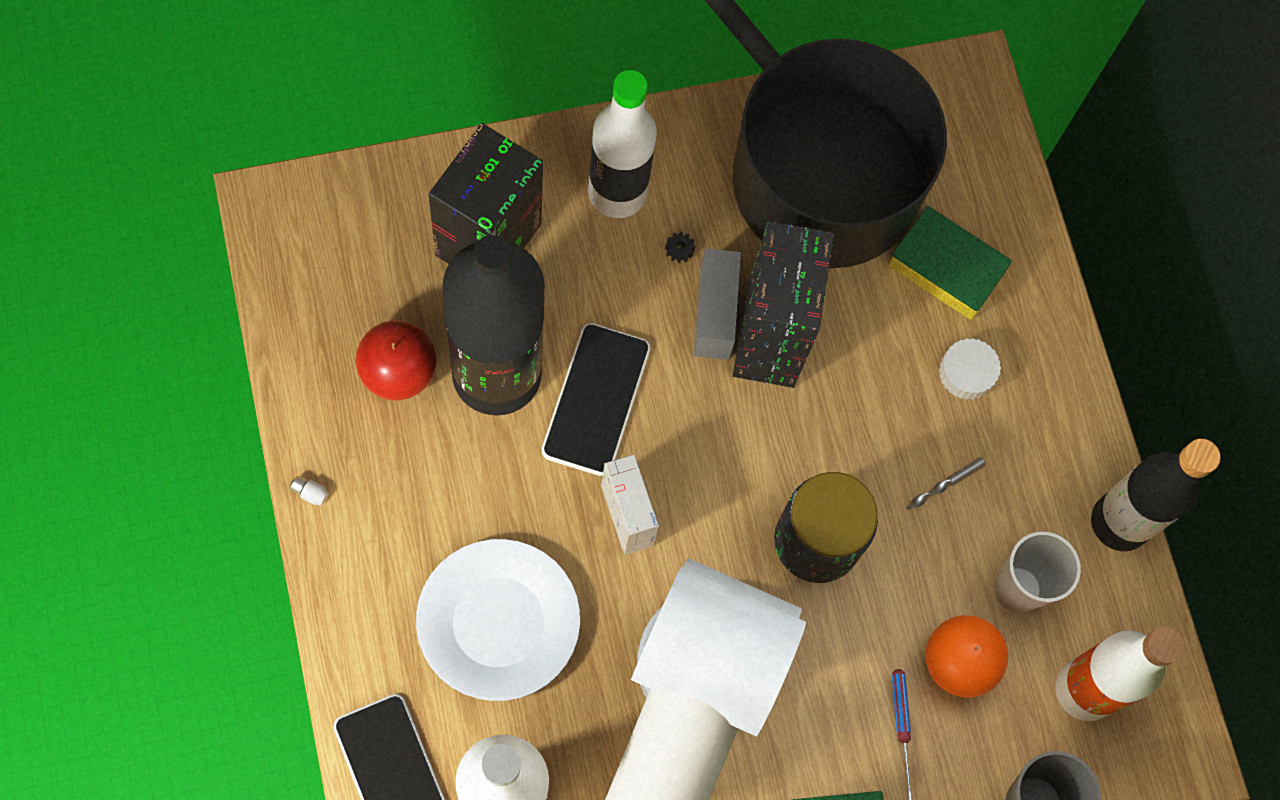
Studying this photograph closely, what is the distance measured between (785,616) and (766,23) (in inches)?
55.25

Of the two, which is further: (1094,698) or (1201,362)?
(1201,362)

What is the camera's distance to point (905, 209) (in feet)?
5.892

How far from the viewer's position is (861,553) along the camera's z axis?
171.4 cm

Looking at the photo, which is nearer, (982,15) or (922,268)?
(922,268)

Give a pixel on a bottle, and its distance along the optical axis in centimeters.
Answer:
[495,325], 160.1 centimeters

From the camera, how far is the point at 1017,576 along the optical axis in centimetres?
180.7

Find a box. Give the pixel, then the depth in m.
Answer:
(486, 194), 1.734 m

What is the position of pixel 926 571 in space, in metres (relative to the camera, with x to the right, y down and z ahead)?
(0.275, 0.165, 1.807)

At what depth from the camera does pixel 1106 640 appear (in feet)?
5.427

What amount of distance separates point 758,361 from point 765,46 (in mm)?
311

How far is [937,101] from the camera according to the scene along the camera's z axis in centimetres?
183.3

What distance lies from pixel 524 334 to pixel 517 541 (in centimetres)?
23.5

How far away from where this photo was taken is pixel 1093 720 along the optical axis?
1769mm

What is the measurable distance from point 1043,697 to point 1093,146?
77.3cm

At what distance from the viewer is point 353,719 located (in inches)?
67.82

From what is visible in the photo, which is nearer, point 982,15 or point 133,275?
point 133,275

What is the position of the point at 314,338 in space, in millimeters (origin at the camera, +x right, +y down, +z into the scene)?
(-319, -60, 1841)

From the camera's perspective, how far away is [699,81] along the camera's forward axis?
104.20 inches
